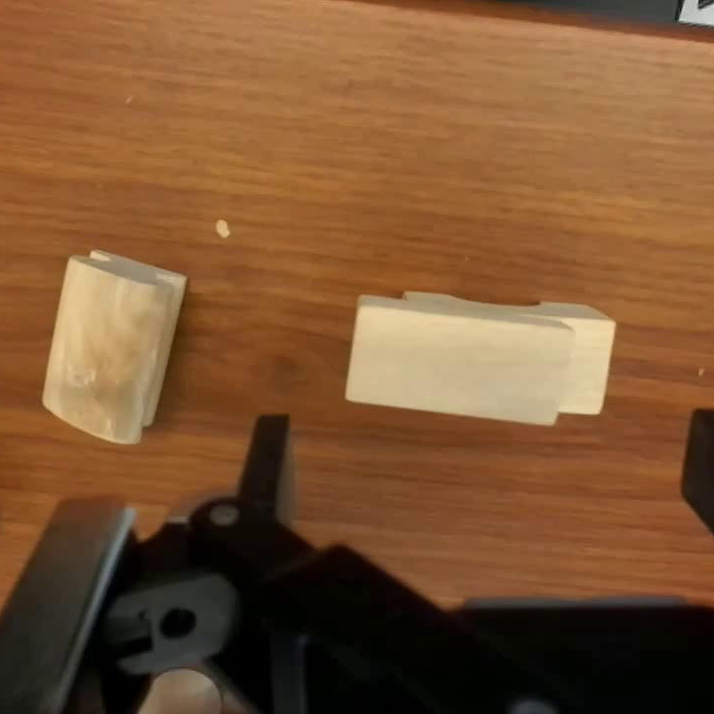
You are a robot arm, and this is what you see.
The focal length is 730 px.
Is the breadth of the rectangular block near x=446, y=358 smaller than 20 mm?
no
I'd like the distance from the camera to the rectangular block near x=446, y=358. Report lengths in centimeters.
It's about 20 cm away.
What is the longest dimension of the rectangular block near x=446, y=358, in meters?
Approximately 0.06 m.
